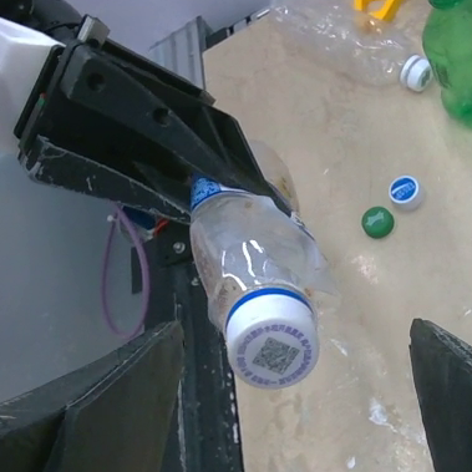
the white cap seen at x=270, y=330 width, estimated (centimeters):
3
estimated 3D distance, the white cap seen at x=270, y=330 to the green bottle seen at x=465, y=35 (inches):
13
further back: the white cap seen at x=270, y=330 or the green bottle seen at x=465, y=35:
green bottle
